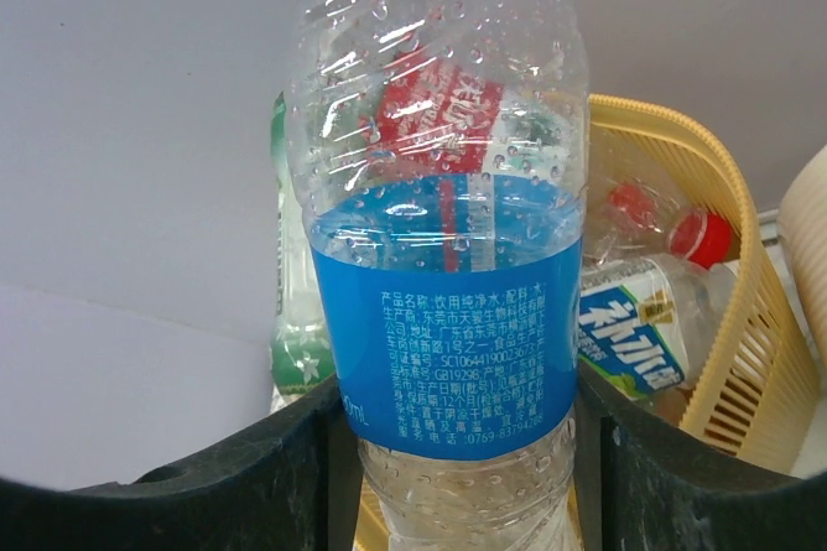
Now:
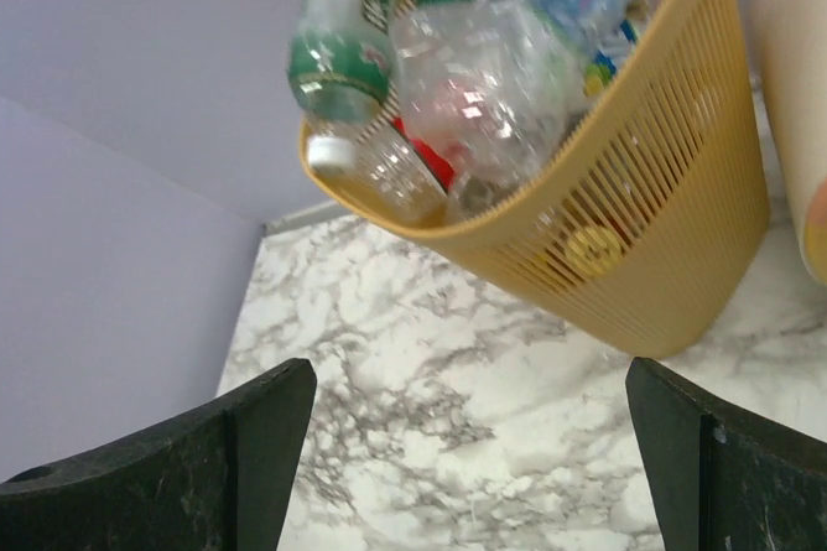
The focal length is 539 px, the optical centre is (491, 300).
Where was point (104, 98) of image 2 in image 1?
[100, 271]
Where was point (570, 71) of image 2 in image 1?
hidden
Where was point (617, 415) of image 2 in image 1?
out of view
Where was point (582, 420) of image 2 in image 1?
out of view
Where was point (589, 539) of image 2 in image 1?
out of view
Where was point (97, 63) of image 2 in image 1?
[88, 248]
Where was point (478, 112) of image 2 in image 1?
hidden
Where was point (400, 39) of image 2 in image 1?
hidden
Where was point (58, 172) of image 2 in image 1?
[64, 341]
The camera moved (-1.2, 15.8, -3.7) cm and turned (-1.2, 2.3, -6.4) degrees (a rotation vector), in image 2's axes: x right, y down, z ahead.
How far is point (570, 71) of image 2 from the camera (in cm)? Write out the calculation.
Same point in image 1: hidden, so can't triangulate
Depth ≈ 25.6 cm
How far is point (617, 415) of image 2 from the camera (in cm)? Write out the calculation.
Same point in image 1: out of view, so can't triangulate
Depth ≈ 48.4 cm
